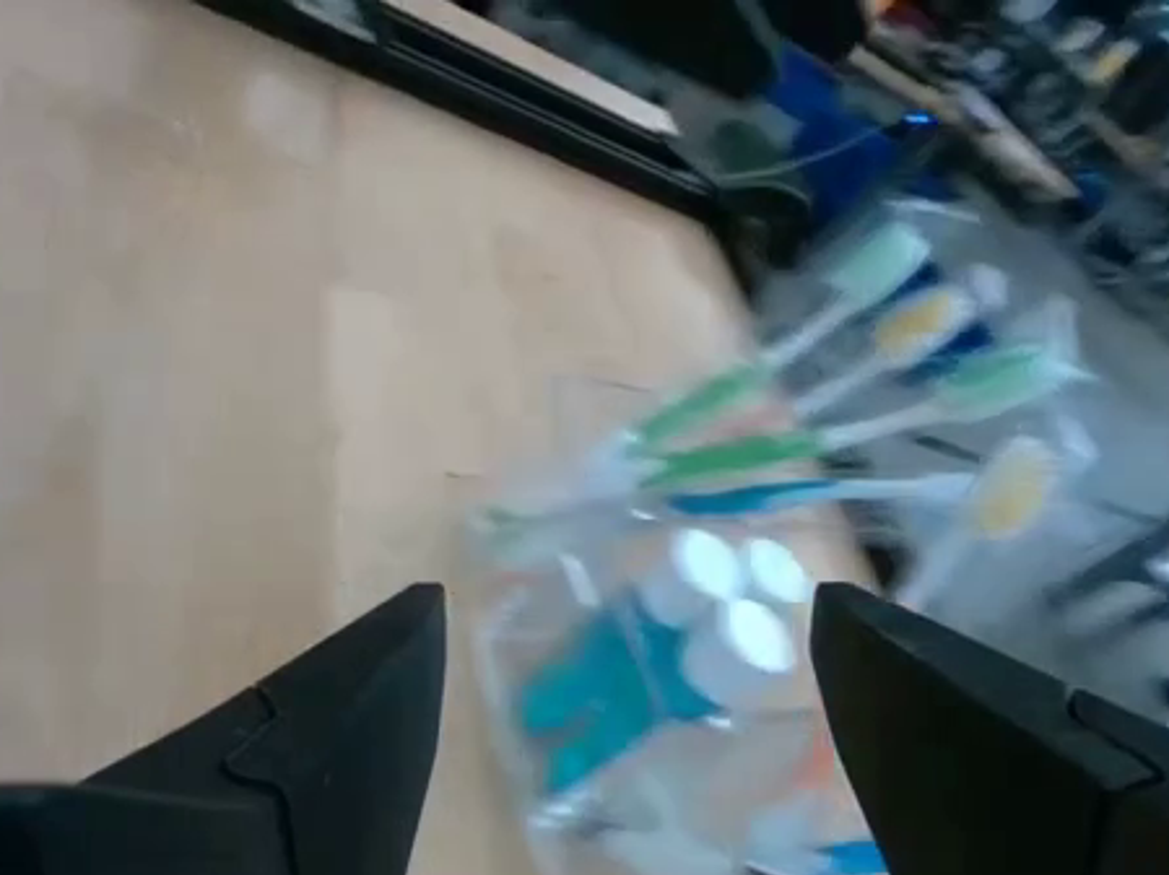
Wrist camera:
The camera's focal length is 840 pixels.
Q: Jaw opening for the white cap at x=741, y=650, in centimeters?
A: 2.1 cm or so.
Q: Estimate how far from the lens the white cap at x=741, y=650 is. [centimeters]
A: The depth is 22.2 cm.
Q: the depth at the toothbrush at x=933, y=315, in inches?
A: Roughly 10.0 in.
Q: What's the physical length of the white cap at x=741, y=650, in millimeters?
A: I'd guess 29 mm.
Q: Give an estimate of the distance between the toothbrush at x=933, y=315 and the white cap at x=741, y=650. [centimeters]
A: Roughly 12.1 cm.
